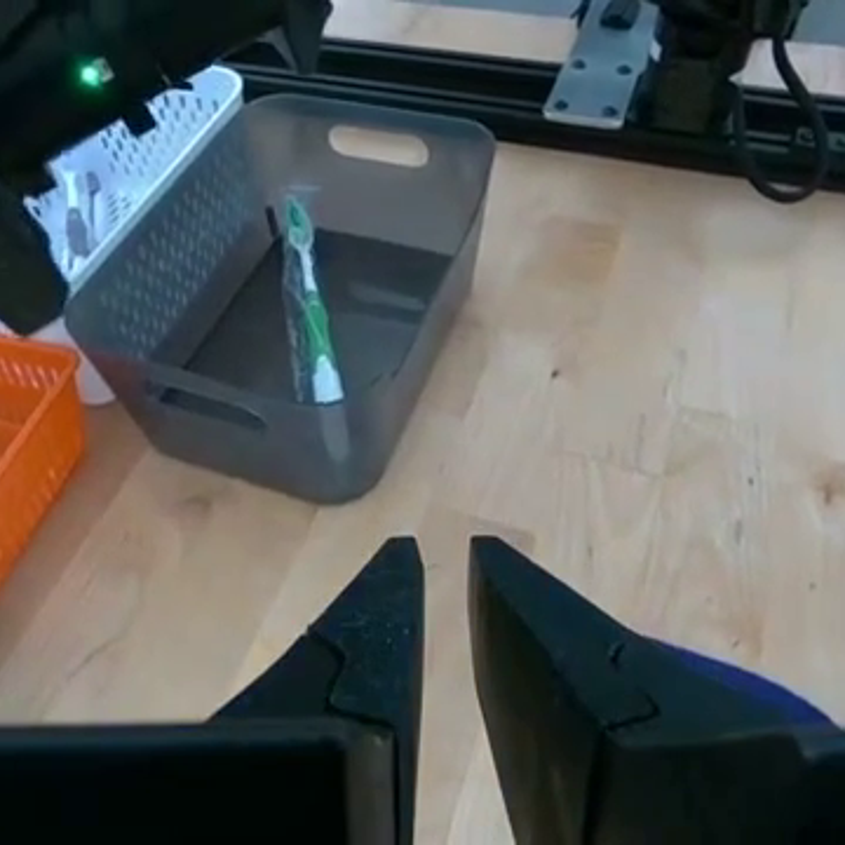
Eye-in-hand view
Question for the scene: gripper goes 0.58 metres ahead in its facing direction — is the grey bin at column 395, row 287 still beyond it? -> no
